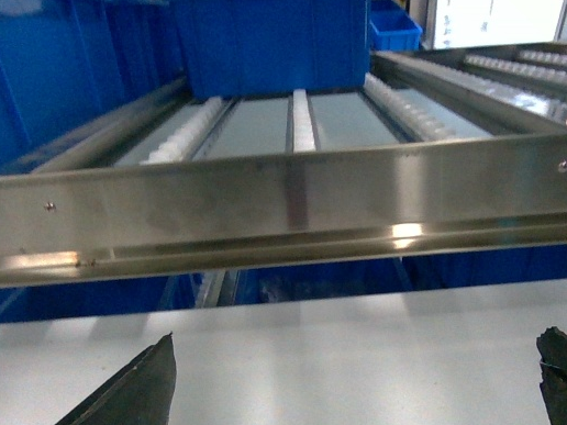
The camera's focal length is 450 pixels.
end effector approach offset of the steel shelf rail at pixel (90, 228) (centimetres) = 24
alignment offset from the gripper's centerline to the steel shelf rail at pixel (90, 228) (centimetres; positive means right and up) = [-18, -9]
